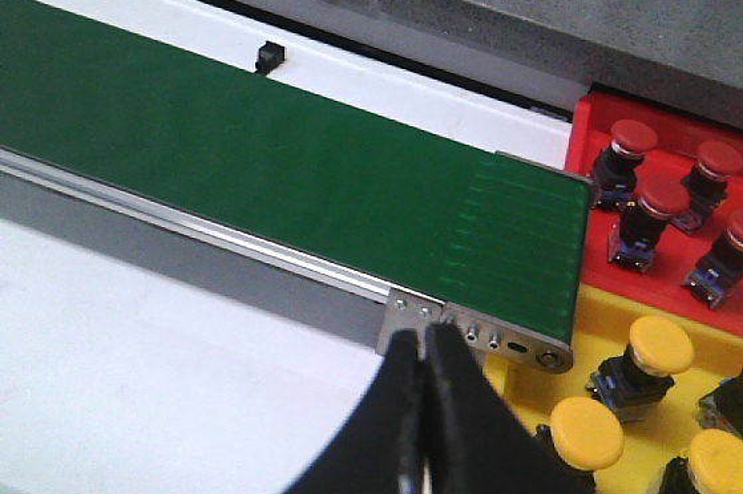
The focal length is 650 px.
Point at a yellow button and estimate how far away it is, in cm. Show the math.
Position in the image: (586, 428)
Edges: (586, 397), (586, 469)
Span in pixels = 469 − 397 = 72 px
Actual span ≈ 3.5 cm
Distance = focal length × actual span / span in pixels = 650 × 3.5 / 72 = 31.6 cm
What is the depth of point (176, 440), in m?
0.368
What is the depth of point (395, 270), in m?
0.394
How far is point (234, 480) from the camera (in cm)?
35.9
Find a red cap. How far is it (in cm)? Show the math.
Position in the image: (633, 136)
Edges: (613, 126), (654, 146)
Span in pixels = √((654 − 613)² + (146 − 126)²) = 46 px
Actual span ≈ 3.5 cm
Distance = focal length × actual span / span in pixels = 650 × 3.5 / 46 = 49.5 cm
